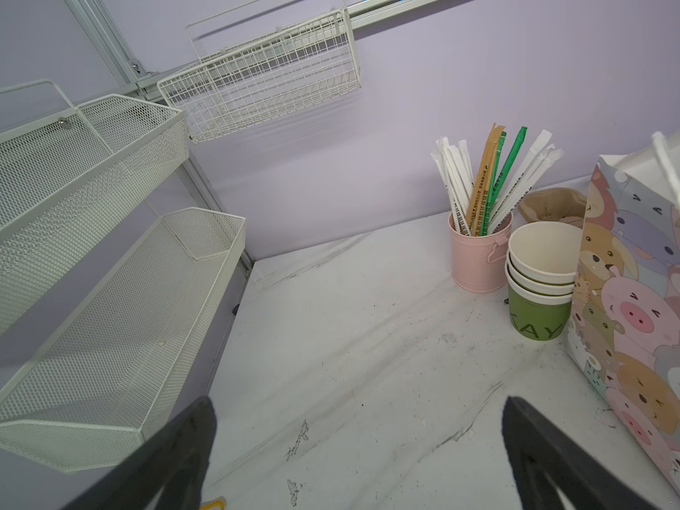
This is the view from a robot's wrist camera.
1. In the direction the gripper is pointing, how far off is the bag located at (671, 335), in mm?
About 96 mm
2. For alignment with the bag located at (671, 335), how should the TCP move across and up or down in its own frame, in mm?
Right 228 mm / down 57 mm
